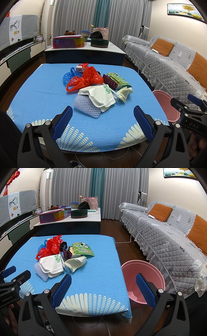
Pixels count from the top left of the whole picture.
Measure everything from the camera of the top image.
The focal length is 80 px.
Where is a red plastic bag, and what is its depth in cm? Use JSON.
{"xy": [87, 78], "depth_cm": 29.3}
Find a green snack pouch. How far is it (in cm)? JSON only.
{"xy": [119, 80], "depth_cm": 34.7}
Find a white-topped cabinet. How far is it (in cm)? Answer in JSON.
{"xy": [84, 51], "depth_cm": 47.8}
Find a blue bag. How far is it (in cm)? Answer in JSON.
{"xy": [68, 77], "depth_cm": 32.3}
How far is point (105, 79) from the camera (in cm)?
33.3
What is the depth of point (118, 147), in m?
0.17
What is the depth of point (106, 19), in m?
1.66
